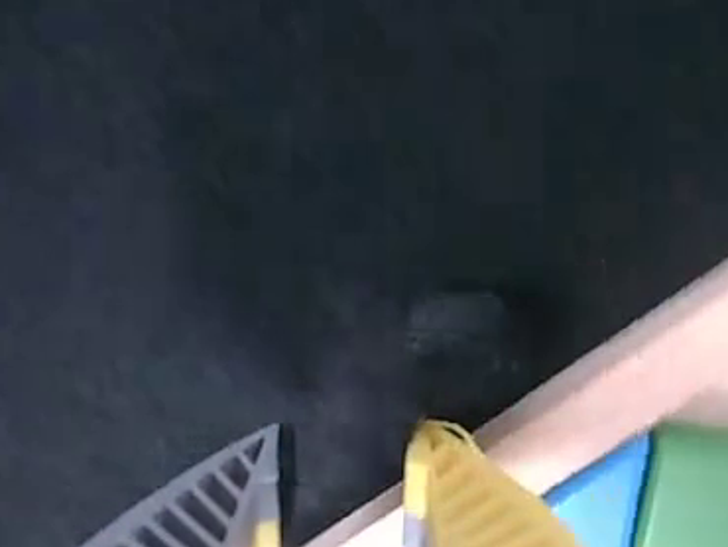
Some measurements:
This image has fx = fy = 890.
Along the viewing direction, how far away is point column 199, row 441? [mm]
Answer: about 123 millimetres
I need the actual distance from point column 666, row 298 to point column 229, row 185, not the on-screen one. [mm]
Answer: about 56 millimetres
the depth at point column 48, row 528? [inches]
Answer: about 5.1 inches
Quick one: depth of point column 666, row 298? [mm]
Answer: about 111 millimetres
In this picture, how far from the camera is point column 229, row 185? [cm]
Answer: about 11.2 centimetres
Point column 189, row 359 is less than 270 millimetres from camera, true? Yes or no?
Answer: yes
